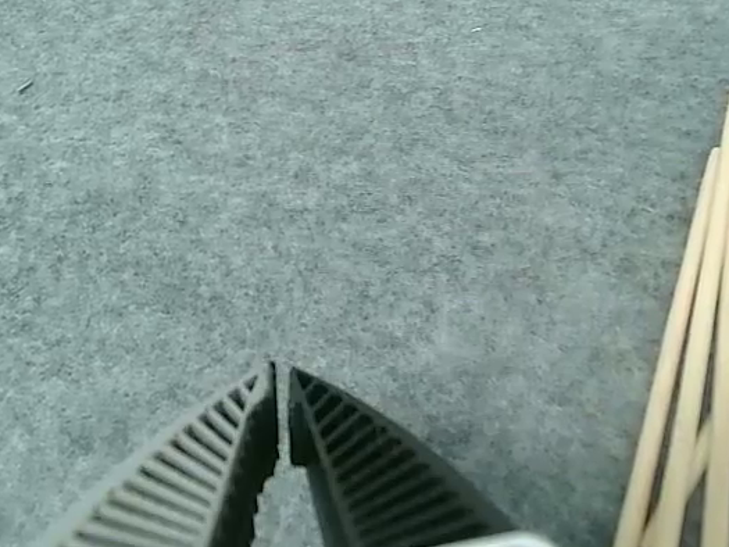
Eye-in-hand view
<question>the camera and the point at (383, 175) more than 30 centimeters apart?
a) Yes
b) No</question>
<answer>b</answer>
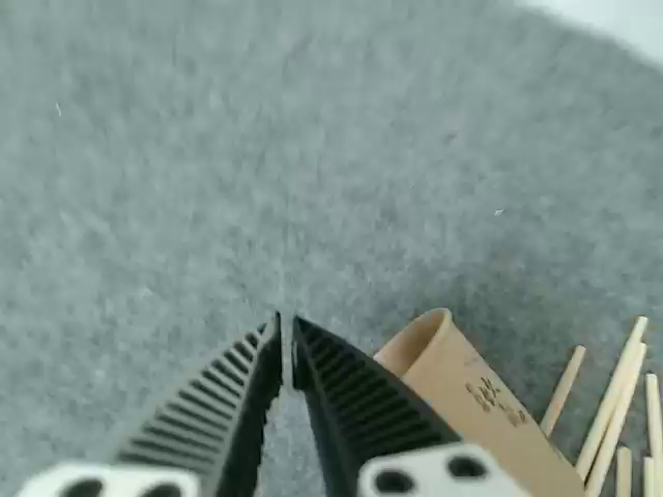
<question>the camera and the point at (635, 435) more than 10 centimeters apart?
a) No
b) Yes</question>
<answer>b</answer>
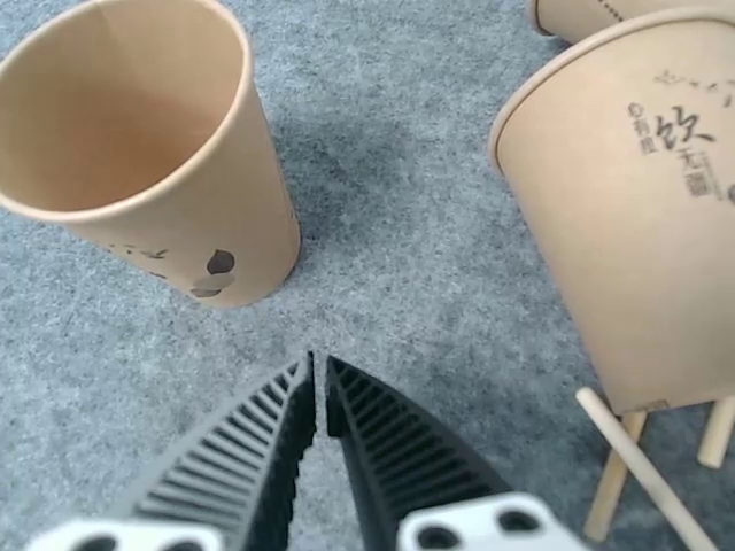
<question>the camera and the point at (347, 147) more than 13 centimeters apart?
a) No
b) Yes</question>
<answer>b</answer>
